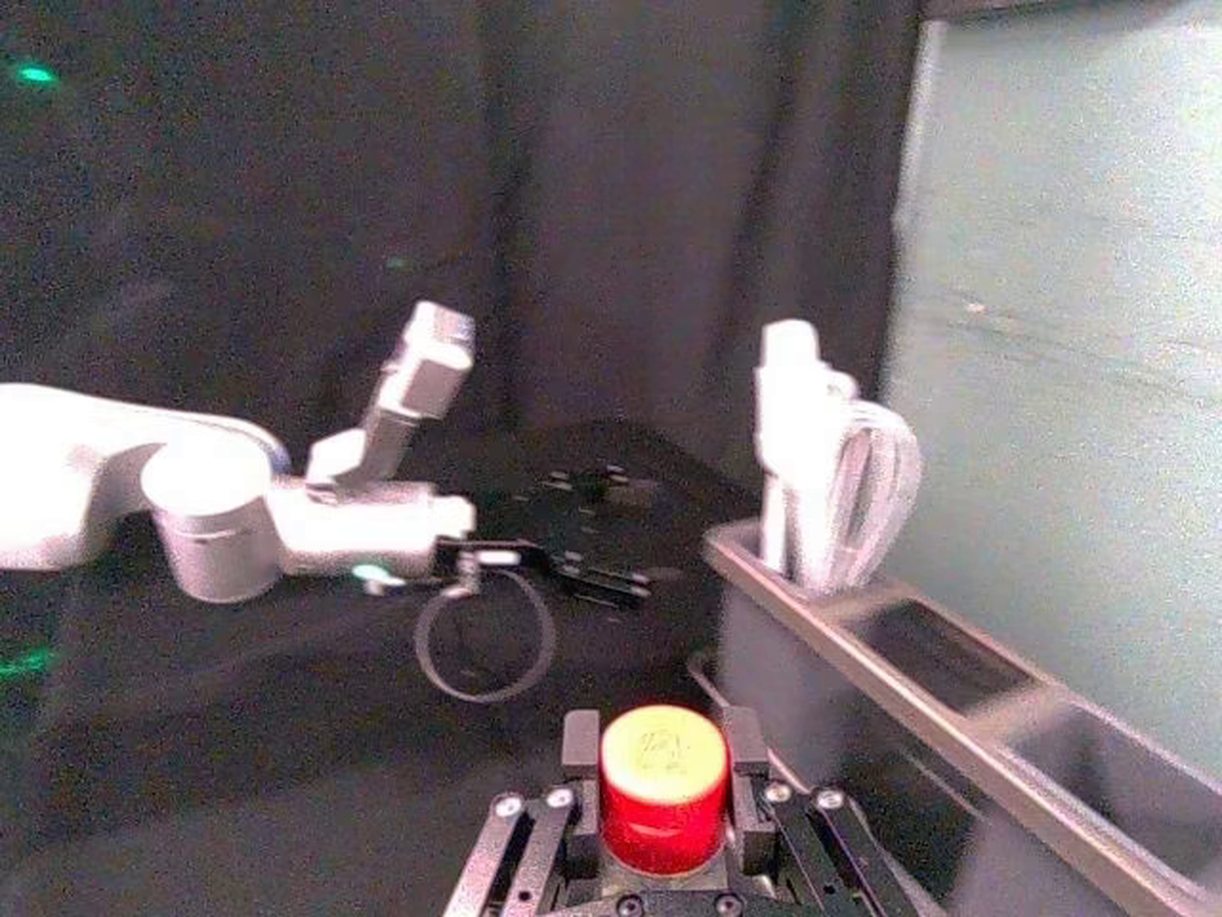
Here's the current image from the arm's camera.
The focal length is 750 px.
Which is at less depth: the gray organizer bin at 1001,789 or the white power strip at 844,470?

gray organizer bin

